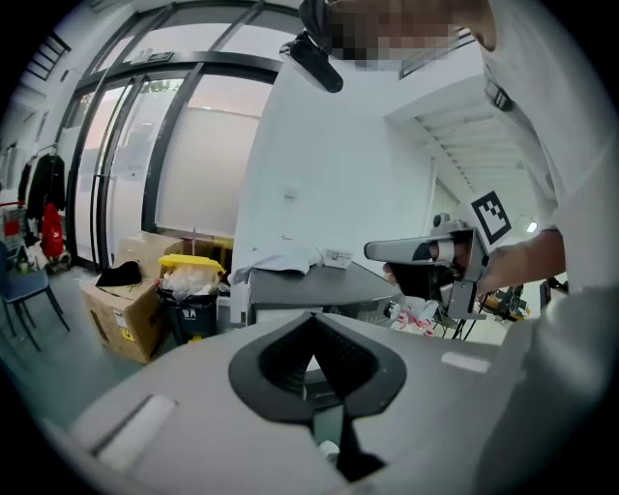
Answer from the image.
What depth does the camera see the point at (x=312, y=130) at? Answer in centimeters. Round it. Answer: 104 cm
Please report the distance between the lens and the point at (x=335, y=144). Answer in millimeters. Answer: 1124 mm
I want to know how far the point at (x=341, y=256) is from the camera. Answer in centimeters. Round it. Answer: 68 cm
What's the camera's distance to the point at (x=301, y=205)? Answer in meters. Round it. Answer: 1.15 m
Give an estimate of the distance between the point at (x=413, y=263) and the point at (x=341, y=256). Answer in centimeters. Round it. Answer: 53 cm
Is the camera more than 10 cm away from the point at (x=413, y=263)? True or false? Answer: true
